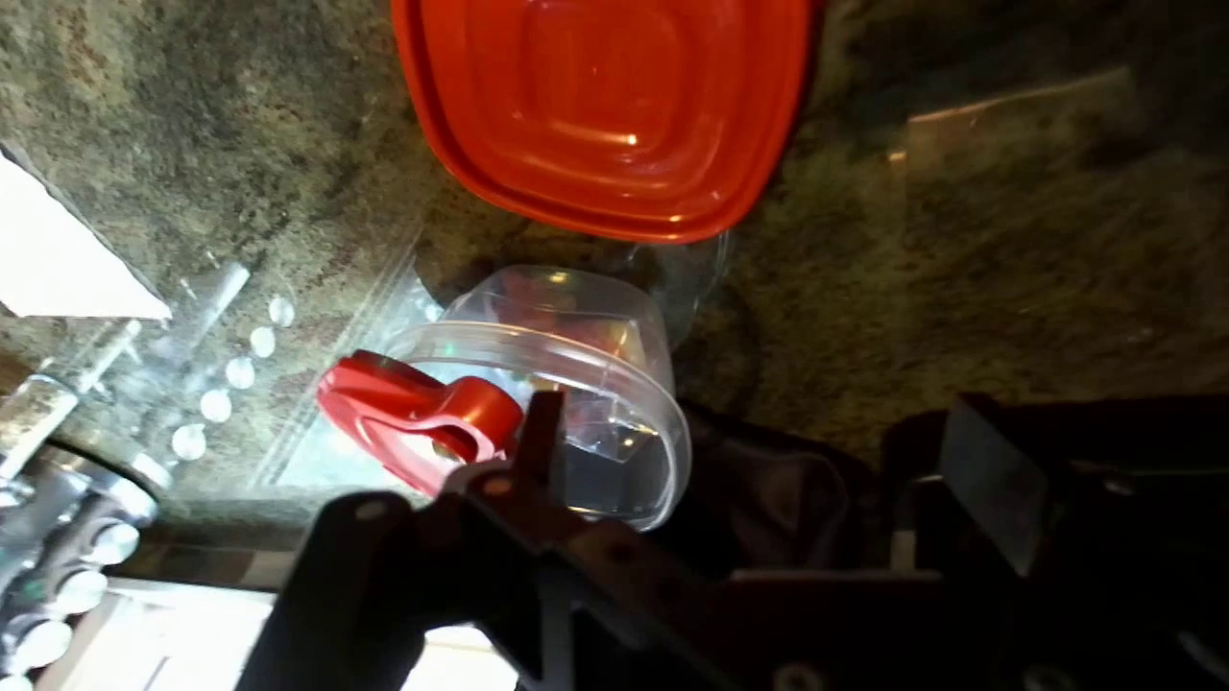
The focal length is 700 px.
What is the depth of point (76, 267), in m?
0.510
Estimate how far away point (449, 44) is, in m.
0.290
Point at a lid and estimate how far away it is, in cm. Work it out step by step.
Location: (606, 85)
Opposite edges: (420, 121), (793, 121)
Size in pixels = 793 - 420 = 373 px
Physical size ~ 16.1 cm
Depth = focal length * physical size / size in pixels = 700 * 16.1 / 373 = 30.2 cm
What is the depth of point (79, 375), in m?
0.664
